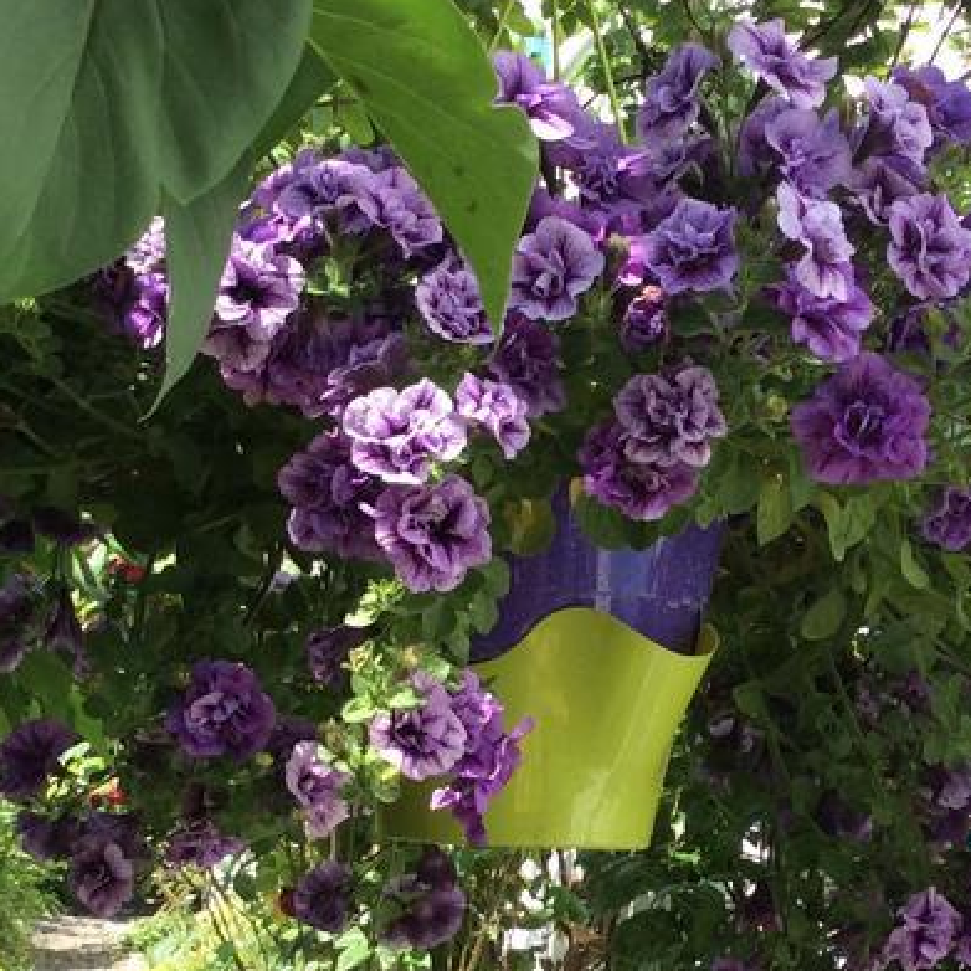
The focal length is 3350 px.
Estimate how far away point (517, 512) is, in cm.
202.6
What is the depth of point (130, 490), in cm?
207.7
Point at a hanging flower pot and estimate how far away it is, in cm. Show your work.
Position in the image: (589, 686)
Edge pixels: (520, 845), (686, 527)
Size in pixels = √((686 - 520)² + (845 - 527)²) = 359 px
True size ≈ 22.0 cm
Depth = focal length × true size / size in pixels = 3350 × 22.0 / 359 = 205.3 cm
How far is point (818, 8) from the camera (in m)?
2.648
